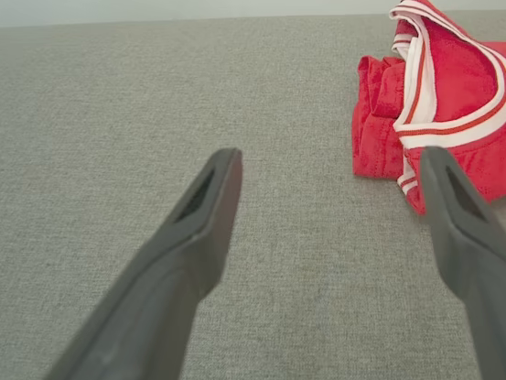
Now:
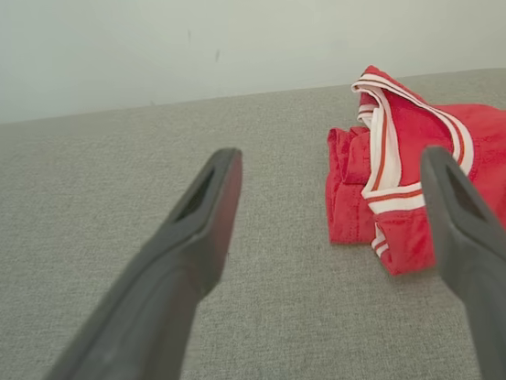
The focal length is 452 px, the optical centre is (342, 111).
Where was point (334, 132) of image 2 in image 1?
[366, 60]
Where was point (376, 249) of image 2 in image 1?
[402, 186]
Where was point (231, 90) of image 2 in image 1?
[257, 11]
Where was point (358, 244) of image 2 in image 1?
[383, 179]
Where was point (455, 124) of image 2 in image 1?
[500, 62]
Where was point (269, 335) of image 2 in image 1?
[284, 262]
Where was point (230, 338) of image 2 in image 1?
[243, 260]
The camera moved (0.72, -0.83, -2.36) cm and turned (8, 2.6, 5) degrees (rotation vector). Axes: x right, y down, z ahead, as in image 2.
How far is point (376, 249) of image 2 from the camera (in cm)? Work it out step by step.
Match in image 1: (402, 186)
Lens distortion: small
Without the rotation = (402, 186) rotated by (-8, -2.6, -5) degrees = (392, 247)
Shift in x = 392 - 376 = 16 px
Pixels from centre = 392 - 342 = 50 px
Depth = (focal length * move right - pixels from centre * move ahead) / shift = (452 * 0.72 - 50 * (-2.36)) / 16 = (325.44 - (-118)) / 16 = 443.44 / 16 = 27.7 cm
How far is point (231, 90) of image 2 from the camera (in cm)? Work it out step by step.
Match in image 1: (257, 11)
Lens distortion: small
Without the rotation = (257, 11) rotated by (-8, -2.6, -5) degrees = (232, 83)
Shift in y = 83 - 90 = -7 px, too small to triangulate
Depth by eye ≈ 67.6 cm
